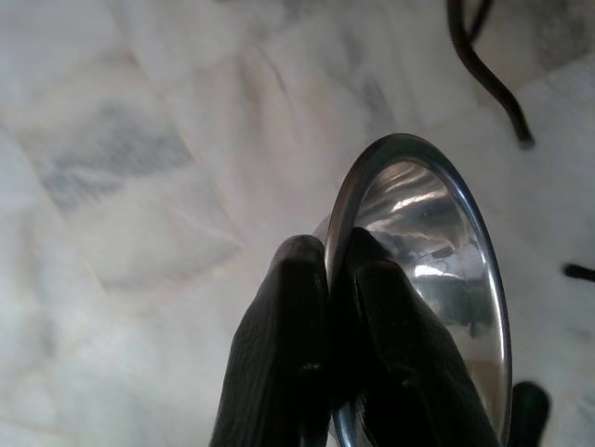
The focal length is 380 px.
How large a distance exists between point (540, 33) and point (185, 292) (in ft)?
3.09

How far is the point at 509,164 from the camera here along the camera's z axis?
2.648ft

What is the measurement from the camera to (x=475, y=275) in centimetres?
16.9

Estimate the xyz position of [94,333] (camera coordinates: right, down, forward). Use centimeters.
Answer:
(-35.3, 18.2, 64.5)

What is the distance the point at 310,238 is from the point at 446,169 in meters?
0.09

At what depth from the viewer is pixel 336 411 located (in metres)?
0.07

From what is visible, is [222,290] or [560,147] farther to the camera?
[560,147]

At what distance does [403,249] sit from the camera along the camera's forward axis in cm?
15.7

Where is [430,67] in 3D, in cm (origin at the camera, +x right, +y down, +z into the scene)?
(27.2, -33.2, 77.6)

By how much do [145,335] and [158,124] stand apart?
0.38 metres

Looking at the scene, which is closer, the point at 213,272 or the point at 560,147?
the point at 213,272

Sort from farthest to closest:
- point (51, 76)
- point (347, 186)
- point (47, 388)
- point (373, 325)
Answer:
point (51, 76) → point (47, 388) → point (347, 186) → point (373, 325)

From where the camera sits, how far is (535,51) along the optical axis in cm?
83.4

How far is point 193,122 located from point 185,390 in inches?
18.57

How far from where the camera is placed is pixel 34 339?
64.4 cm

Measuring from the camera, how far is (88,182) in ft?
2.21

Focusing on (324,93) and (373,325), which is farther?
(324,93)

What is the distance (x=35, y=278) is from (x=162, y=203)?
25.2cm

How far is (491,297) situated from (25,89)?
3.025 feet

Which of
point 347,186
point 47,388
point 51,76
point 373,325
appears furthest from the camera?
point 51,76

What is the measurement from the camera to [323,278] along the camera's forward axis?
7.1 cm

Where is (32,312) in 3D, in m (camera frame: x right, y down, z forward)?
(-0.462, 0.145, 0.648)

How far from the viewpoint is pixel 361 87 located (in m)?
0.73
